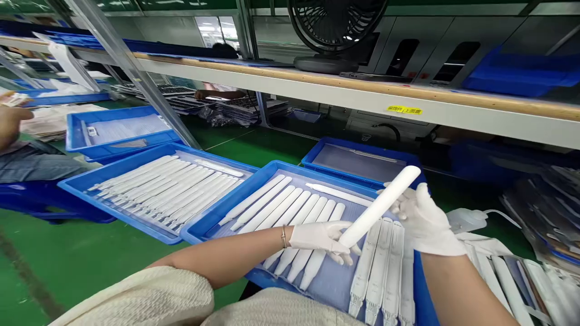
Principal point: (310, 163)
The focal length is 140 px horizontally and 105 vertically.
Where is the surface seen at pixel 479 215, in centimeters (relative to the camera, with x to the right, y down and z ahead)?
(50.7, 20.8, 42.4)

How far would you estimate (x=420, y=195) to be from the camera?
0.266 m

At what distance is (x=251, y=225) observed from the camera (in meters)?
0.403

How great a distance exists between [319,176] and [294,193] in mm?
136

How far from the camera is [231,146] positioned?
111.5 centimetres

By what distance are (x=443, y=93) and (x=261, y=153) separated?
3.723ft

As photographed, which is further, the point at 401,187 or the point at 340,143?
the point at 340,143

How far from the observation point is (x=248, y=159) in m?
1.172

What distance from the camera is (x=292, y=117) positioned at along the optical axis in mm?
1857

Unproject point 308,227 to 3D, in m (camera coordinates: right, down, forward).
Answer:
(-0.006, 0.178, 0.292)

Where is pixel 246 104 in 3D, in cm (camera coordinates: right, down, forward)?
(-51.0, -61.1, 111.4)

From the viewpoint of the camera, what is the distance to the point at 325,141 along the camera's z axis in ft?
2.876

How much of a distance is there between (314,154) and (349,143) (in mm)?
255

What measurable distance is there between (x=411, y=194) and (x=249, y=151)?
3.693ft

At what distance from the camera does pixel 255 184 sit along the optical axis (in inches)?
20.12

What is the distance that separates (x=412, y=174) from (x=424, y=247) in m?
0.167

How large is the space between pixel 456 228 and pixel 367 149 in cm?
57.2

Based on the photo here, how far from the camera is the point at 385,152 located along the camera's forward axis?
0.830 metres

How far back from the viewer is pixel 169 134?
0.723 meters
